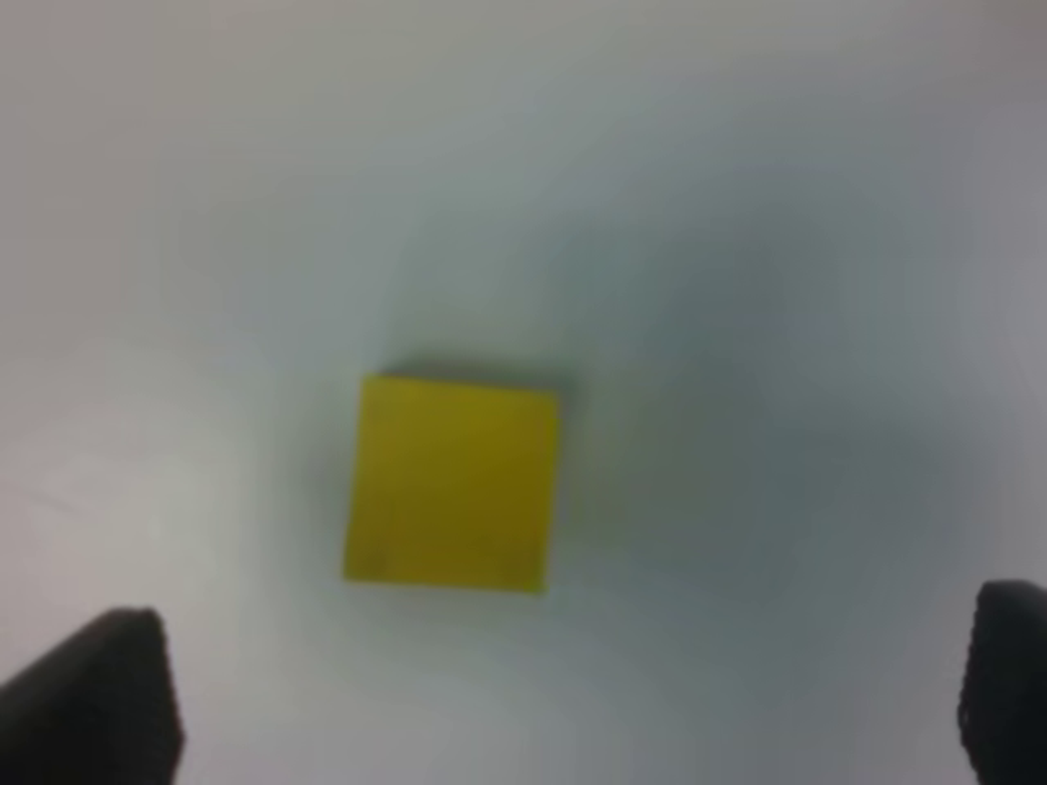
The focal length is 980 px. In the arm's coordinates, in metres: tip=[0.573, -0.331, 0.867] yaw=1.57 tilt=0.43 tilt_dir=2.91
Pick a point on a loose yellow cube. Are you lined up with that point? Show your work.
Loose yellow cube: at (453, 481)
Going straight down, the gripper lands at: (506, 569)
Error right in the image ≈ -0.010 m
Error up in the image ≈ 0.017 m
Image right, in the arm's axes = (cos(yaw), sin(yaw)) = (cos(1.57), sin(1.57)) = (0.001, 1.000)
Image up, in the arm's axes = (-sin(yaw), cos(yaw)) = (-1.000, 0.001)
Move = error right × image right + error up × image up = -0.010 × (0.001, 1.000) + 0.017 × (-1.000, 0.001) = (-0.017, -0.010) m
New position = tip + move = (0.573, -0.331) + (-0.017, -0.010) = (0.556, -0.341) m
Length of the move = √((-0.017)² + (-0.010)²) = 0.01972 m
Lined up (within 0.02 m)? 0.01972 < 0.02, so yes
